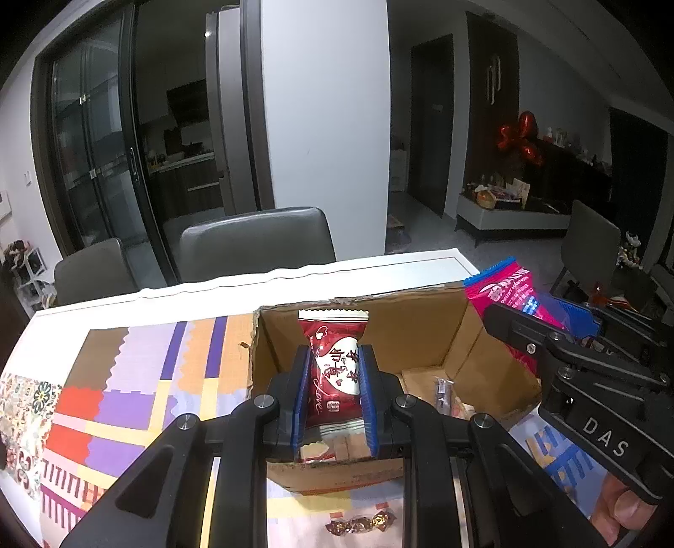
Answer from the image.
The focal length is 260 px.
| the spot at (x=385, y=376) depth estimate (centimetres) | 9.6 |
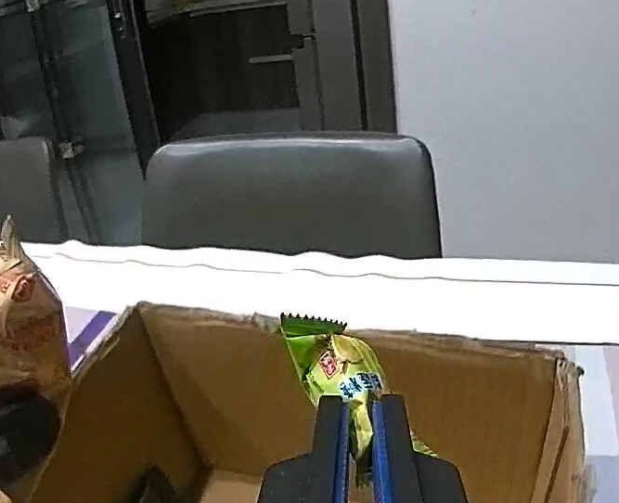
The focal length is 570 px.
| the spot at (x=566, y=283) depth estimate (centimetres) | 52.1 |
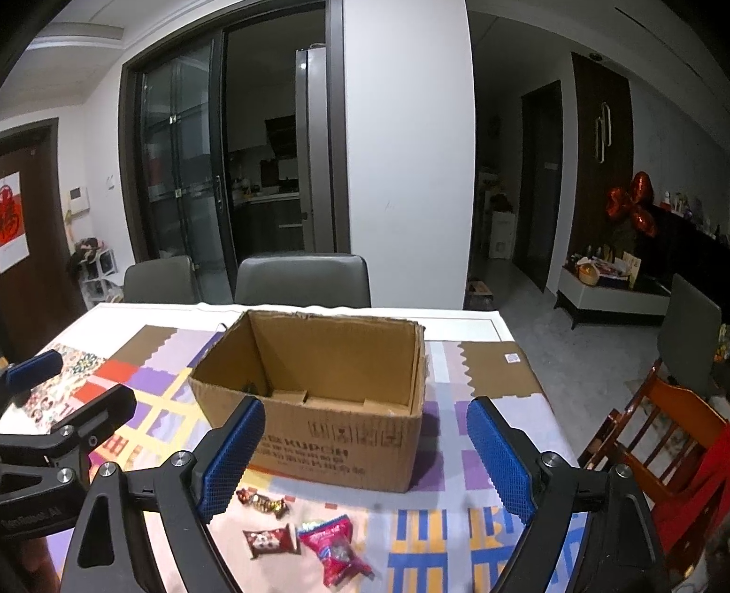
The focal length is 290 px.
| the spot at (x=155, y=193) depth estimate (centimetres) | 147.2 |
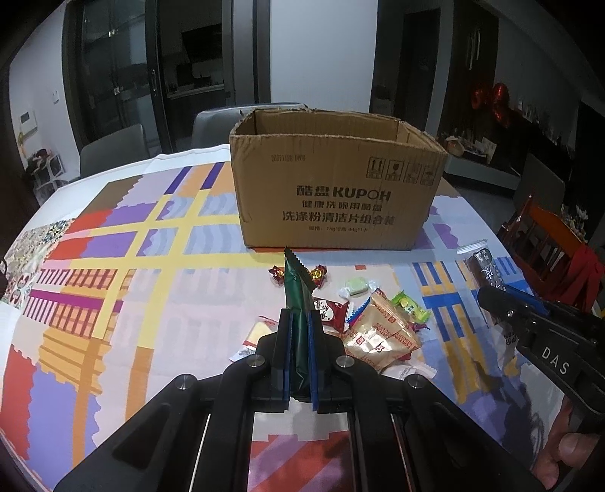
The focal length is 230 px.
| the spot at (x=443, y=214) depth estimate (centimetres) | 37.4 |
